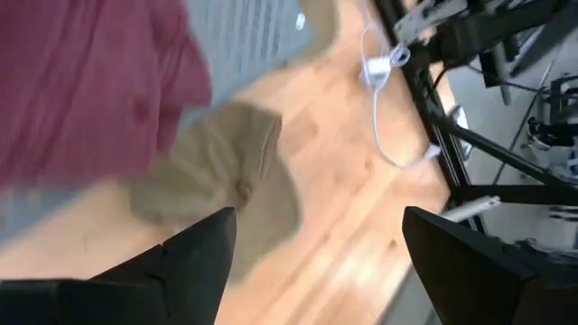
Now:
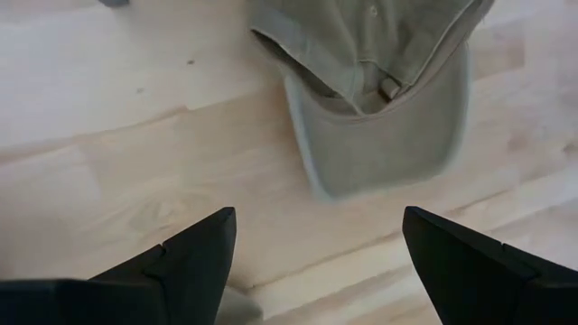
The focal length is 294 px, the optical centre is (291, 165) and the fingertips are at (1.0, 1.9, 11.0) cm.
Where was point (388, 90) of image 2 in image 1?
[244, 191]
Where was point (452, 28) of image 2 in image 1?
[266, 144]
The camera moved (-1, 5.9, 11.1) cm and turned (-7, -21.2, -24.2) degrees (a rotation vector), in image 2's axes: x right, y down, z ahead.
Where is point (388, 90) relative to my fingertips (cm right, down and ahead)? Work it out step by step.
In image 1: (244, 191)
Lens distortion: small
With the camera's turn undone = (244, 191) rotated by (7, 21.2, 24.2) degrees = (352, 157)
Parallax in y = 157 - 90 = 67 px
Pixels from centre = 157 - 165 = -8 px
Depth = (focal length × move down - pixels from centre × move ahead) / parallax = (294 × 5.9 - (-8) × 11.1) / 67 = (1734.6 - (-88.8)) / 67 = 1823.4 / 67 = 27.2 cm
Right of the camera = (x - centre x) × depth / focal length = (388 - 291) × 27.2 / 294 = 9.0 cm
Down from the camera = (y - centre y) × depth / focal length = (90 - 165) × 27.2 / 294 = -6.9 cm
From the fingertips = (right, down, depth) - fingertips = (9.0, -6.9, 27.2) - (1.0, 1.9, 11.0) = (8.0, -8.8, 16.2) cm
Between the fingers? no
